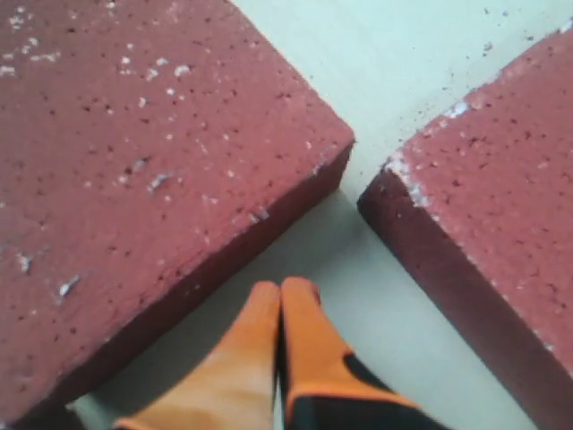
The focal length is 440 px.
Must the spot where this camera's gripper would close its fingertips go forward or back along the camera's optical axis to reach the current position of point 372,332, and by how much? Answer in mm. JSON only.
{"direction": "forward", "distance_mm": 41}

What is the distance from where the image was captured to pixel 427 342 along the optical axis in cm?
16.2

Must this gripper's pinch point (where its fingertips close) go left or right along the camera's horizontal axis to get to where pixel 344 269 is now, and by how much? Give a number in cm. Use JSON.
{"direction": "right", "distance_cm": 2.3}

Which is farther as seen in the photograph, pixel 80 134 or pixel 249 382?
pixel 80 134

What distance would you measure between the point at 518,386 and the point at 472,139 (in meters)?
0.084

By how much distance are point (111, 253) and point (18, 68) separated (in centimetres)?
6.3

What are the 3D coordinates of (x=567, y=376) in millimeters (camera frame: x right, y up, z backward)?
(73, -47, -115)

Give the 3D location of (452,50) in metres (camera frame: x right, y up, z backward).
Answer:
(0.075, 0.065, -0.198)

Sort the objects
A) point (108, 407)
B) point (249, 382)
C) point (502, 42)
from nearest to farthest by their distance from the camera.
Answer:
point (249, 382), point (108, 407), point (502, 42)

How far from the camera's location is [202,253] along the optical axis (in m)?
0.117

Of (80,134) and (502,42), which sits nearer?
(80,134)

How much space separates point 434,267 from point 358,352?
0.043 metres

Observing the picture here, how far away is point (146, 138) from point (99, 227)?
2.8cm

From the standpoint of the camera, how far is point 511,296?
11.9 centimetres

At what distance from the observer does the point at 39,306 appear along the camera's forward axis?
11.2cm

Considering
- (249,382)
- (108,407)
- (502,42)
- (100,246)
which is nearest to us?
(249,382)

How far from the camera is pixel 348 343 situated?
0.525ft

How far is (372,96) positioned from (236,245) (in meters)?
0.099

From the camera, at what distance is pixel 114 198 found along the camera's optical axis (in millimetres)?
121

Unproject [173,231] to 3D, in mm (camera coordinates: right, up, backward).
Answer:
(-30, -10, -118)

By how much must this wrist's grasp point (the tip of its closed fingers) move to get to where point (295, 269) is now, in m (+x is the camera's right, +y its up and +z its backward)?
(0.005, 0.004, -0.047)

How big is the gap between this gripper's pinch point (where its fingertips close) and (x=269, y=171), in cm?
3.9

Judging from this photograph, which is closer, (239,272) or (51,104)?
(51,104)

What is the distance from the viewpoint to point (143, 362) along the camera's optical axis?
0.158m

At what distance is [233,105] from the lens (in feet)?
0.425

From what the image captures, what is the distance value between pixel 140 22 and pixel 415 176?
0.095 metres

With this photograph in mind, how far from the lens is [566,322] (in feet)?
0.386
